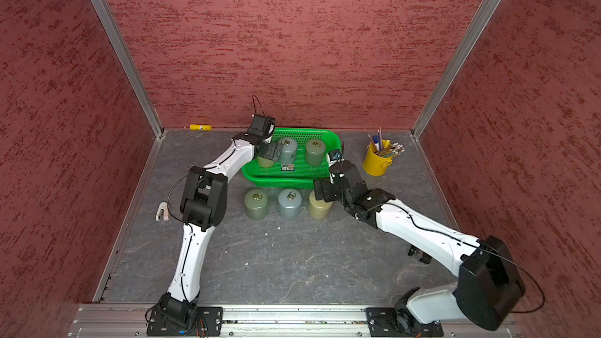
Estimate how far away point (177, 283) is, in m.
0.649
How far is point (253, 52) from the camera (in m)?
0.967
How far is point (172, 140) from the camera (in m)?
1.199
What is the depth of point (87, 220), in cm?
80.6
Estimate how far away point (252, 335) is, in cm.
74.4
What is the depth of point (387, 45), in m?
0.949
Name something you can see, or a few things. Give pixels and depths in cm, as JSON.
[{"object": "aluminium front rail", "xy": [246, 334], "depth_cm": 74.4}, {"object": "yellow glue stick", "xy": [202, 127], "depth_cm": 124.6}]
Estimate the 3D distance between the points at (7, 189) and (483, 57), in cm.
133.9
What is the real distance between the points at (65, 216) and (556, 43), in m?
1.305
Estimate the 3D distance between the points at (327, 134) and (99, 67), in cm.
82.9
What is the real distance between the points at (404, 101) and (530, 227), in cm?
61.9
